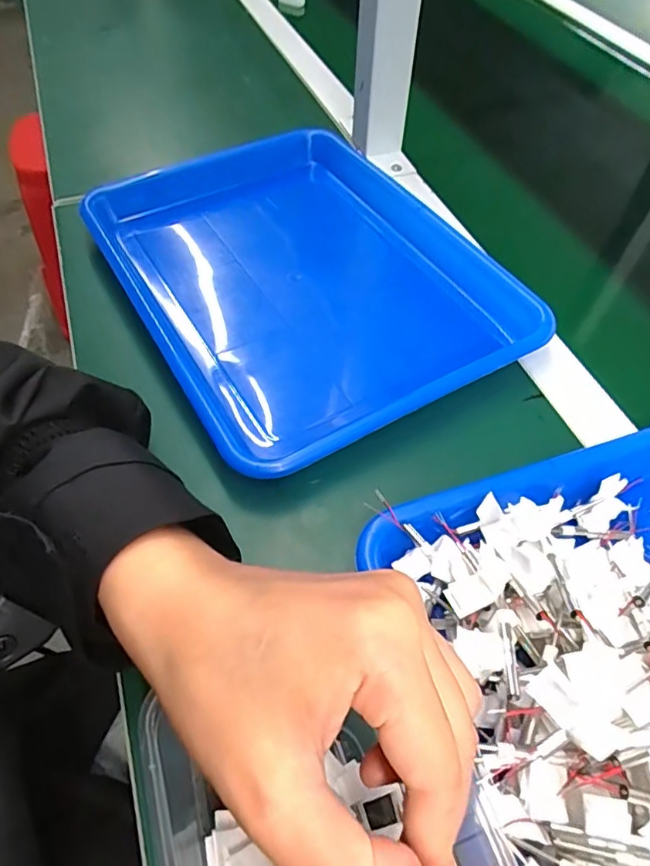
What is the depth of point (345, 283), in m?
0.41
